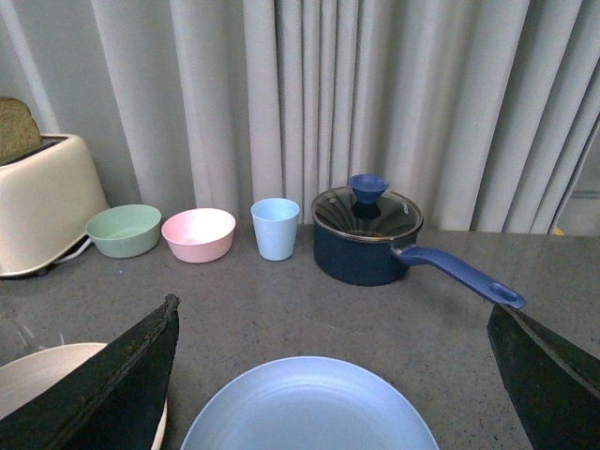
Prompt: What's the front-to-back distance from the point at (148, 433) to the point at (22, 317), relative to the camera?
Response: 15.9 inches

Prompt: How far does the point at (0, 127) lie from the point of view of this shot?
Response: 20.7 inches

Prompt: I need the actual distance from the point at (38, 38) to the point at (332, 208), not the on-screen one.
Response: 20.6 inches

